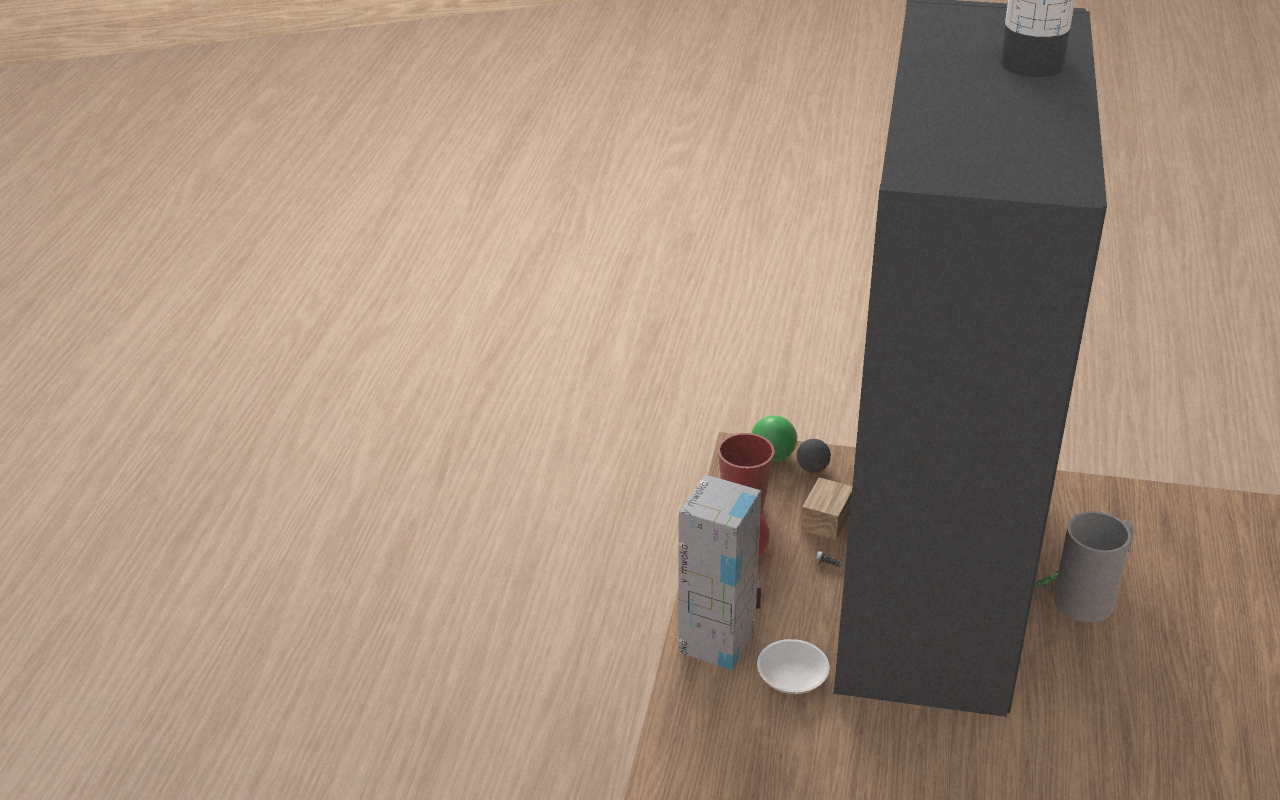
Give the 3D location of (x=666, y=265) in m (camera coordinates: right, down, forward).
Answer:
(0.060, -0.305, 3.540)

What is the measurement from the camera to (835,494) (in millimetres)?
1873

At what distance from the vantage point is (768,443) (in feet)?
6.12

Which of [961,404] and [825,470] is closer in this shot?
[961,404]

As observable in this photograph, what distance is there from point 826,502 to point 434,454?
4.256ft

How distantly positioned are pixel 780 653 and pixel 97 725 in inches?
50.69

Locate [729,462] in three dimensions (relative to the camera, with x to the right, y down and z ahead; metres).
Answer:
(0.109, 0.076, 1.890)

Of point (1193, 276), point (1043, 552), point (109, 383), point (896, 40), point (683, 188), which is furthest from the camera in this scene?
point (896, 40)

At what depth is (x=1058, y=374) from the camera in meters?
1.38

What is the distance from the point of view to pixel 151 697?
2.51m

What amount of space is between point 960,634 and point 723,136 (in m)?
2.63

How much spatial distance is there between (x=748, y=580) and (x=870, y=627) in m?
0.14

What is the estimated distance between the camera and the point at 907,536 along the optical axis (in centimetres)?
151.8

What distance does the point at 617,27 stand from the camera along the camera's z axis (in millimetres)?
4604

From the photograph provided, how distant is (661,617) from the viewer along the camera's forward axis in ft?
8.66

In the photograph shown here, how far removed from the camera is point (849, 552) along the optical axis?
1.54 meters

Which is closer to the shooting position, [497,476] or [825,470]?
[825,470]
